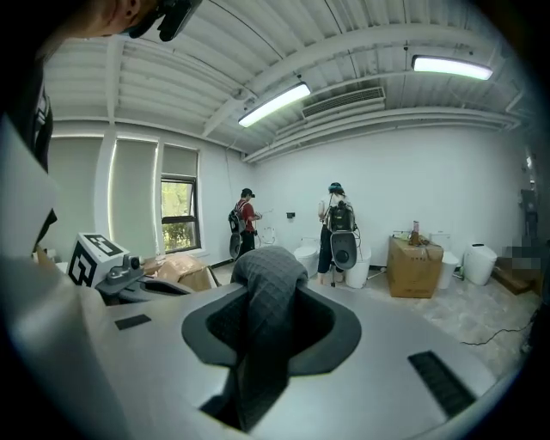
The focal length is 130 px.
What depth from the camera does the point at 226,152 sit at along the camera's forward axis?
2813 millimetres

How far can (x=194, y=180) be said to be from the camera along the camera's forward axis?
241.1 cm

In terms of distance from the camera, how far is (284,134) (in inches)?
92.12

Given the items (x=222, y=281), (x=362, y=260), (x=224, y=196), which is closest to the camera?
(x=362, y=260)

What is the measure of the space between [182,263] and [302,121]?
9.243 ft

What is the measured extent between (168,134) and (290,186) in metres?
2.700

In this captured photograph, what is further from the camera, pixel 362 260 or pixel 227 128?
pixel 227 128

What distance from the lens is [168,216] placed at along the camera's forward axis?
2.000 meters

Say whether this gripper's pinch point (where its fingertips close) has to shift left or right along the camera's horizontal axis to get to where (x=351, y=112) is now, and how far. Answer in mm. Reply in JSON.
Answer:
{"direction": "right", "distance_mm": 1149}

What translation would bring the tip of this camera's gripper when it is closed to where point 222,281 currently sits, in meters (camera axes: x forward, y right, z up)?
(1.855, -0.889, -1.012)

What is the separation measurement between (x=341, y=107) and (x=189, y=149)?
288.1 cm

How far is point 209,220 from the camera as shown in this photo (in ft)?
8.227

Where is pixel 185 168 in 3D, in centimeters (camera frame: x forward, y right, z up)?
(220.9, -181.7, 100.5)

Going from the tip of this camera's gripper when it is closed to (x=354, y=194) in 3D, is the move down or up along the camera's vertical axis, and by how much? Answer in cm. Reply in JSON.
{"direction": "up", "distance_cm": 46.5}

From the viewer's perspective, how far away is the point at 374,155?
5.862ft

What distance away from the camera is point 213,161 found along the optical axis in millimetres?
2584

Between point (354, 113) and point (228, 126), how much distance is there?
7.413 ft

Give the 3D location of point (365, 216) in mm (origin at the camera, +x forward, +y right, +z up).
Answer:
(1976, 1548, 32)

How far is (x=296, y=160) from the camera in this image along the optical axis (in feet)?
8.871

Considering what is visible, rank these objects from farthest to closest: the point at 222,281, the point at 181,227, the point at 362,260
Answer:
the point at 181,227 > the point at 222,281 > the point at 362,260

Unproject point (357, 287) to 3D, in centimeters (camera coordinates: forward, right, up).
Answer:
(151.6, 113.8, -97.3)

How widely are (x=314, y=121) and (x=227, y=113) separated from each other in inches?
55.11

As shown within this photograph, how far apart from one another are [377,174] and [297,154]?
1.654m

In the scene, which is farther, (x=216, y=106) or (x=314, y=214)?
(x=314, y=214)

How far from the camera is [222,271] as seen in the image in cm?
237.8

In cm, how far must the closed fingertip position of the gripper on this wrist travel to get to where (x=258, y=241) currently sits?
290.2
